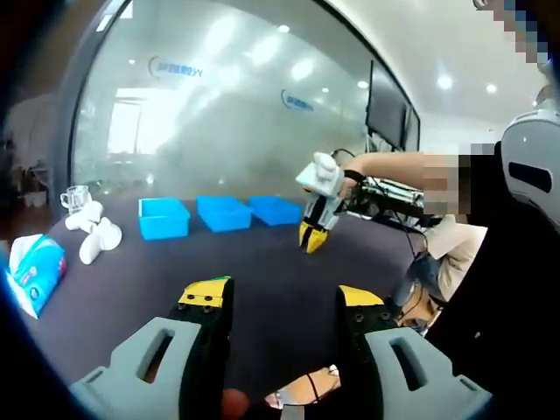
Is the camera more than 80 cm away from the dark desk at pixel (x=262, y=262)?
no
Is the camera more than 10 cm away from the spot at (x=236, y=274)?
yes
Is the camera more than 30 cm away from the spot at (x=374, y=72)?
yes
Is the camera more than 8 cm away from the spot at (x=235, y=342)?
yes
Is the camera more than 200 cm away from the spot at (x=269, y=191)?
no
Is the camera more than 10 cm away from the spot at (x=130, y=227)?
yes
